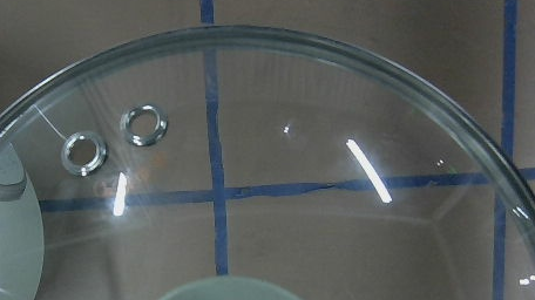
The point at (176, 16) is 0.0 inches above the tabletop.
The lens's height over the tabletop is 17.4 inches.
